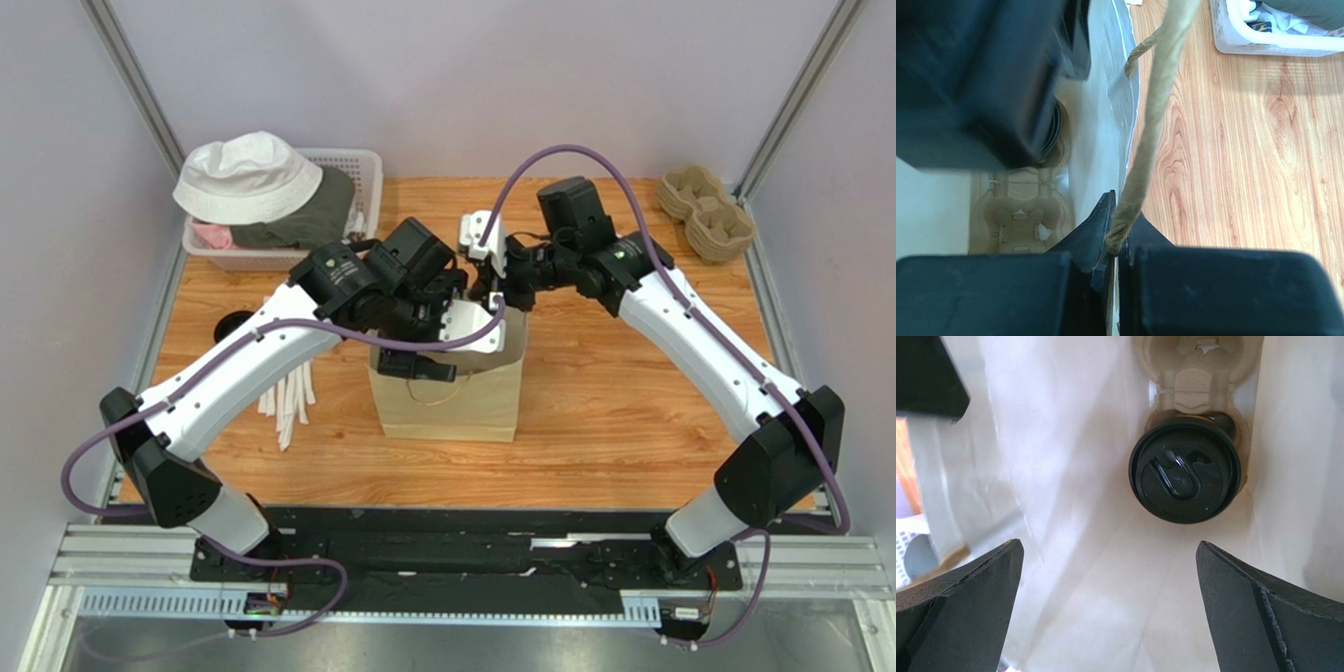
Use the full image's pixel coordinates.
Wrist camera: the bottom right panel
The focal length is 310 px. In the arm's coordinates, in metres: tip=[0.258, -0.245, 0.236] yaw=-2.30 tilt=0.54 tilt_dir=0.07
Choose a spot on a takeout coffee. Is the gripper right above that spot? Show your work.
Takeout coffee: at (1185, 479)
Where the gripper would land: (1168, 468)
Gap right in the image ≈ 0.014 m
Gap up in the image ≈ -0.008 m
Image right, in the arm's axes = (cos(yaw), sin(yaw)) = (cos(-2.30), sin(-2.30)) = (-0.666, -0.746)
Image up, in the arm's axes = (-sin(yaw), cos(yaw)) = (0.746, -0.666)
Move = gap right * image right + gap up * image up = 0.014 * (-0.666, -0.746) + (-0.008) * (0.746, -0.666) = (-0.015, -0.005) m
New position = tip + move = (0.258, -0.245) + (-0.015, -0.005) = (0.243, -0.250) m
Distance to move = sqrt((-0.015)^2 + (-0.005)^2) = 0.016 m
Lined up (within 0.02 m)? 0.016 < 0.02, so yes
